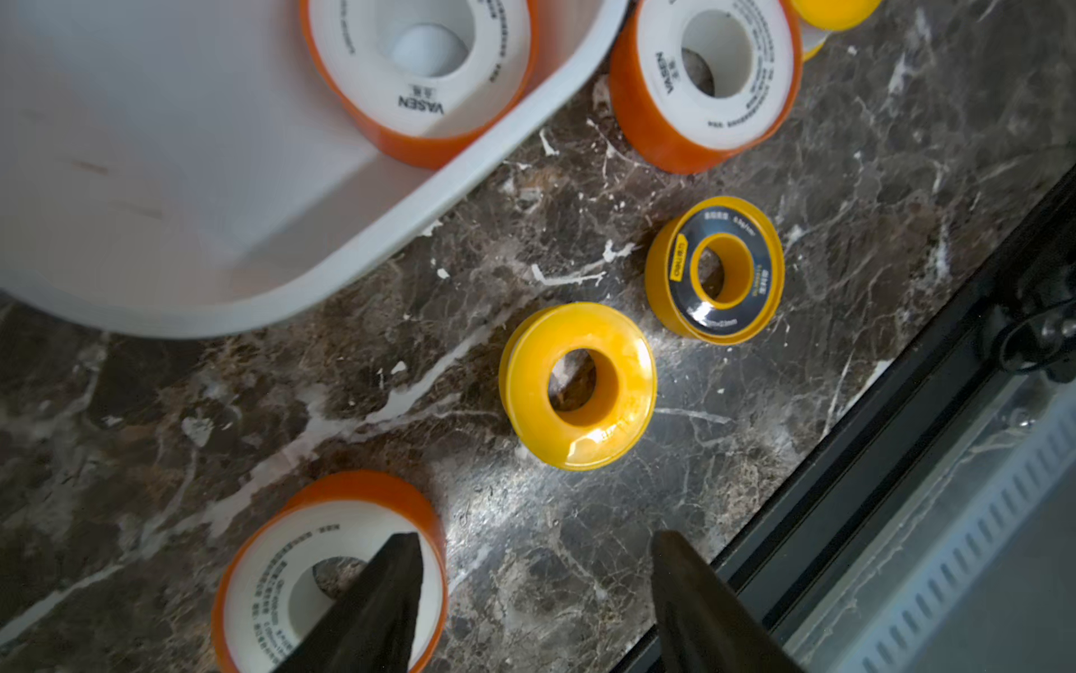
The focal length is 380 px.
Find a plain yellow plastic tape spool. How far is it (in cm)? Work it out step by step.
Location: (584, 438)
Edges: (561, 306), (596, 467)
Size in pixels = √((596 - 561)² + (467 - 306)²) = 165 px
Real size ≈ 5.8 cm
Depth = focal length · real size / size in pixels = 380 · 5.8 / 165 = 13.4 cm
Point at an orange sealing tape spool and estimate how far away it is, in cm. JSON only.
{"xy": [423, 43], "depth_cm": 14.0}
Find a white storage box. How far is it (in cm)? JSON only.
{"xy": [199, 194], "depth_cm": 12.9}
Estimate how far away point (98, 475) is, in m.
0.130
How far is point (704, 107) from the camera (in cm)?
14.4
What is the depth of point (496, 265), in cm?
15.4
